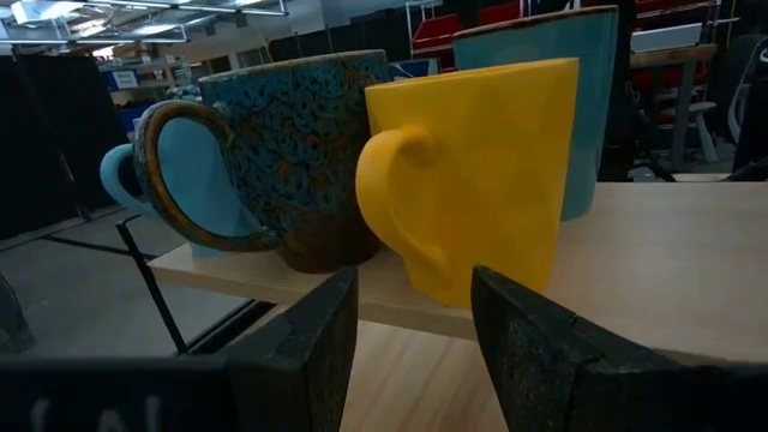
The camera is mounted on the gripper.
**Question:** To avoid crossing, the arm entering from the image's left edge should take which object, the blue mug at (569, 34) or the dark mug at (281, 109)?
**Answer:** the dark mug

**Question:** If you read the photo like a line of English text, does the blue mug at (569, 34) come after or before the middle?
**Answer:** after

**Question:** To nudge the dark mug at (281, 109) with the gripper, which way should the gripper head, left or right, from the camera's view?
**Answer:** left

